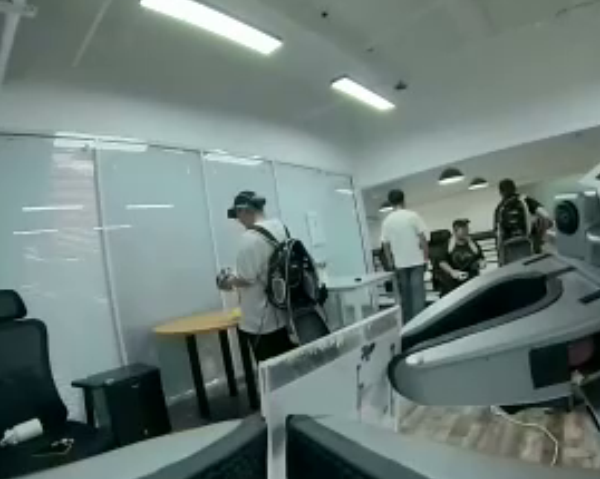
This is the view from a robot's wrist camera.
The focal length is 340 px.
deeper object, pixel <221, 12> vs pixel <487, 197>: pixel <487, 197>
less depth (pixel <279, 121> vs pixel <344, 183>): pixel <279, 121>
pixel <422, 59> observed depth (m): 4.3
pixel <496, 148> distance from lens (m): 4.4
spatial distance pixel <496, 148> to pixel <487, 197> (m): 1.5
